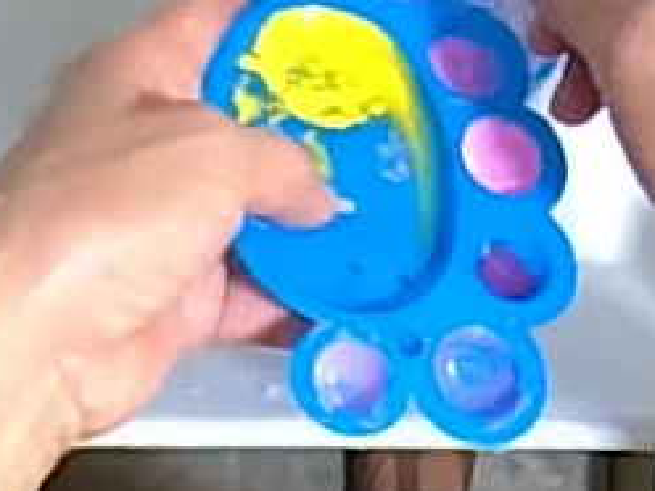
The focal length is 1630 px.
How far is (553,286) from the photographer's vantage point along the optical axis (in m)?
0.43

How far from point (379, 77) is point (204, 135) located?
9.1 cm

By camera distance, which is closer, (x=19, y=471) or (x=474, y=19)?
(x=19, y=471)

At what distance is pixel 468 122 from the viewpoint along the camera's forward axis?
43.8 centimetres

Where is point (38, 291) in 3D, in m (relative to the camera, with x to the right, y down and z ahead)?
(-0.059, 0.010, 0.343)

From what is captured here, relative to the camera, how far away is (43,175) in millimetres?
352

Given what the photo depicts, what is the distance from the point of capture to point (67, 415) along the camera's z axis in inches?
14.10

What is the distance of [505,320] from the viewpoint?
16.37 inches

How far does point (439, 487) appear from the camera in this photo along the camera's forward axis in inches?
48.98

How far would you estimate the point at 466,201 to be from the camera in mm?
431

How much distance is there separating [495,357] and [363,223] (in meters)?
0.05

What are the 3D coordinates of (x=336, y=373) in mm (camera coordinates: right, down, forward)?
(2, 31, 398)

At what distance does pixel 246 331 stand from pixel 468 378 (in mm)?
57

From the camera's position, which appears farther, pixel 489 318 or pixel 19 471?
pixel 489 318

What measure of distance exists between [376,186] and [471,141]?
2.9 centimetres

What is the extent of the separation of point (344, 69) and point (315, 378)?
0.304 ft

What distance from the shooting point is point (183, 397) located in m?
0.47

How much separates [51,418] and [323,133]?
4.68 inches

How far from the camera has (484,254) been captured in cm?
42.6

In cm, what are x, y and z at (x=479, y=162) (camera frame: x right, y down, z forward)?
(4.1, -2.2, 43.7)
